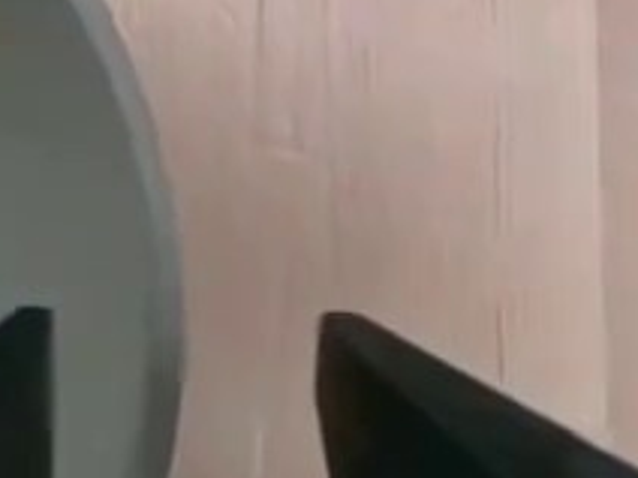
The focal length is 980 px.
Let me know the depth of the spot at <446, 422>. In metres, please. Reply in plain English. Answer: Seen from the camera, the spot at <446, 422> lies at a depth of 0.084 metres.
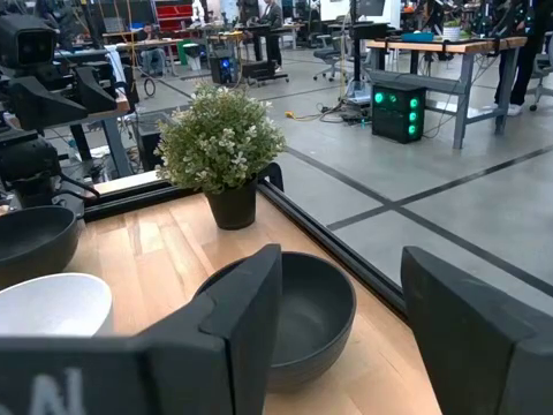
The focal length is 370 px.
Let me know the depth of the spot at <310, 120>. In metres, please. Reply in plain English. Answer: Seen from the camera, the spot at <310, 120> lies at a depth of 4.648 metres.
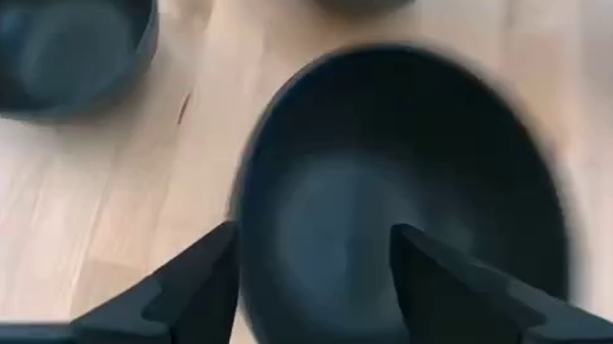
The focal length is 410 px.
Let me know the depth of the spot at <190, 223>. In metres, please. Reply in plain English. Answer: Seen from the camera, the spot at <190, 223> lies at a depth of 0.290 metres.
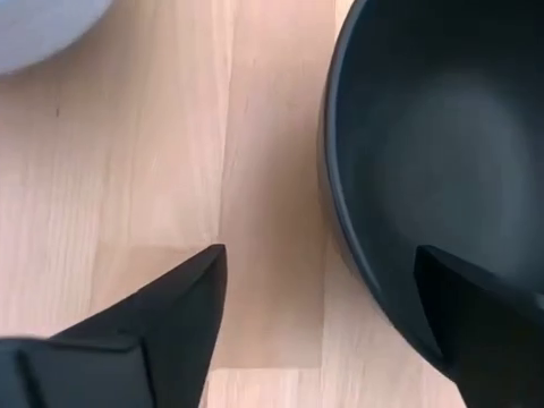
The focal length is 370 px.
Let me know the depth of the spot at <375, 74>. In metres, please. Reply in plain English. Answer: Seen from the camera, the spot at <375, 74> lies at a depth of 0.137 metres.
